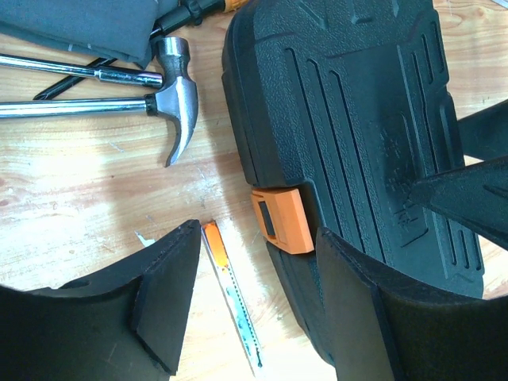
Suppose a hand presses on the camera-view right side of the steel-headed hammer at x=178, y=107 and shoves it sideways; will the steel-headed hammer at x=178, y=107 go toward the gripper or away from the gripper?
away from the gripper

Quick one, camera's view: which side of the steel-headed hammer at x=178, y=107 is closer to the gripper, right or left?
right

